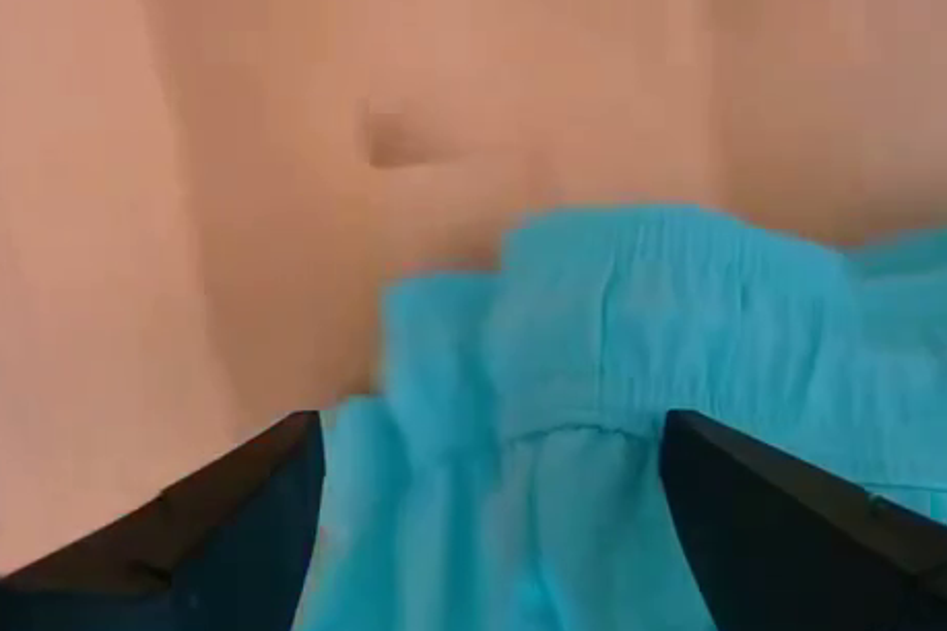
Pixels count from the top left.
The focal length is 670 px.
Q: gripper to the teal garment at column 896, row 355 move?? left right up down fwd back
(a) left by 0.081 meters, up by 0.006 meters, forward by 0.025 meters
(b) right by 0.081 meters, up by 0.006 meters, forward by 0.025 meters
A: b
